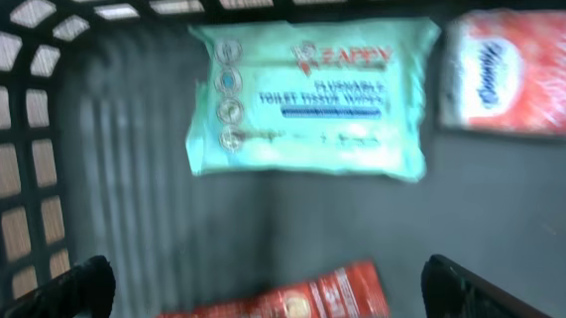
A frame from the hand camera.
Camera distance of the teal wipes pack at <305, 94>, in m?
0.163
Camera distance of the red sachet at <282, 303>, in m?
0.198
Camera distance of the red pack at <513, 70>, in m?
0.151
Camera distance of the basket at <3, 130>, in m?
0.169
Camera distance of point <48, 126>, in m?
0.193
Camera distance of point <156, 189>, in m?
0.204
